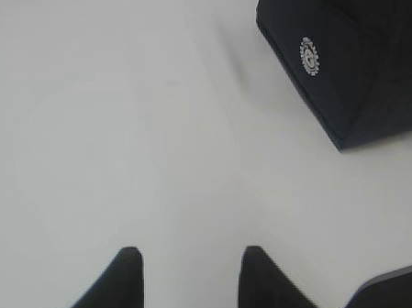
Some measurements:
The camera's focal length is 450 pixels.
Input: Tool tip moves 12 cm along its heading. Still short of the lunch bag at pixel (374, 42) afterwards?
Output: Yes.
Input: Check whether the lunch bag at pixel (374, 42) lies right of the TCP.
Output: Yes.
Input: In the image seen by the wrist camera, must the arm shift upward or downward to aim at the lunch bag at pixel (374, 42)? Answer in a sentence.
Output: For the fingers to point right at the lunch bag at pixel (374, 42), the wrist-cam view says move up.
